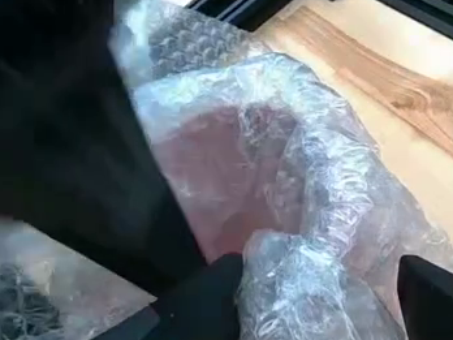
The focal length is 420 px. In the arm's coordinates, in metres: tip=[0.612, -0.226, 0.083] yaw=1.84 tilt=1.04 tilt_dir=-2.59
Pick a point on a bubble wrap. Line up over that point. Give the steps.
Bubble wrap: at (326, 259)
Going straight down, the gripper lands at: (326, 273)
Error right in the image ≈ 0.003 m
Error up in the image ≈ 0.000 m
Image right, in the arm's axes = (cos(yaw), sin(yaw)) = (cos(1.84), sin(1.84)) = (-0.266, 0.964)
Image up, in the arm's axes = (-sin(yaw), cos(yaw)) = (-0.964, -0.266)
Move = error right × image right + error up × image up = 0.003 × (-0.266, 0.964) + 0.000 × (-0.964, -0.266) = (-0.001, 0.003) m
New position = tip + move = (0.612, -0.226) + (-0.001, 0.003) = (0.611, -0.223) m
Distance to move = √((-0.001)² + 0.003²) = 0.003 m
Lined up to begin with (within 0.02 m)? 0.003 < 0.02, so yes
